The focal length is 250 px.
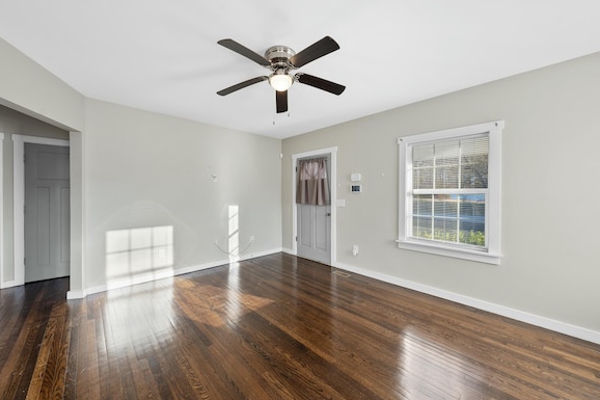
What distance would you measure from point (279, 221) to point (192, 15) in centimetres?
416

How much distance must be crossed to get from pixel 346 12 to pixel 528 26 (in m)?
1.39

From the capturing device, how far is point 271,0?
1.55 m

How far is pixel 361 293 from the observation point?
10.7 ft

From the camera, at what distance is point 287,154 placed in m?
5.33

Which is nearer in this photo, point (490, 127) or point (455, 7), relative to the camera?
point (455, 7)

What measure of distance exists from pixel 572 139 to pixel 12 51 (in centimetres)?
498

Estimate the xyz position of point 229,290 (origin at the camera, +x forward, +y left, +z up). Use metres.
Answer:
(3.31, 0.96, -1.22)

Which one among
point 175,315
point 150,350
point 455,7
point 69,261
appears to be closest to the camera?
point 455,7

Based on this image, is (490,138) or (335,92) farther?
(490,138)

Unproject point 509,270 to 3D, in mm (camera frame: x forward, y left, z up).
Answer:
(2686, -2196, -743)

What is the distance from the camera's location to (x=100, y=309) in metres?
2.73

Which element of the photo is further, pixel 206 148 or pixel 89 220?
pixel 206 148

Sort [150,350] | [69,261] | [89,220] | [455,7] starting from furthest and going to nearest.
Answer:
[69,261], [89,220], [150,350], [455,7]

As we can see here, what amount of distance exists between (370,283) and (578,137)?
269 cm

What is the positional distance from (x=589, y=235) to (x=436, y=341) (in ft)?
5.45

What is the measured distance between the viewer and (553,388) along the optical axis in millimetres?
1732

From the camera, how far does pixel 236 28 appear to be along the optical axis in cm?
179

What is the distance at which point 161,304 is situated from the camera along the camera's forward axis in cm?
284

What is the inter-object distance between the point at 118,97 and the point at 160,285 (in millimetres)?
2578

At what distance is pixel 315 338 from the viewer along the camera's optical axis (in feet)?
7.38

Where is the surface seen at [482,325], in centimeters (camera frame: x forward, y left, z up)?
(252, -179, -124)

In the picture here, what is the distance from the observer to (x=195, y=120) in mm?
3998
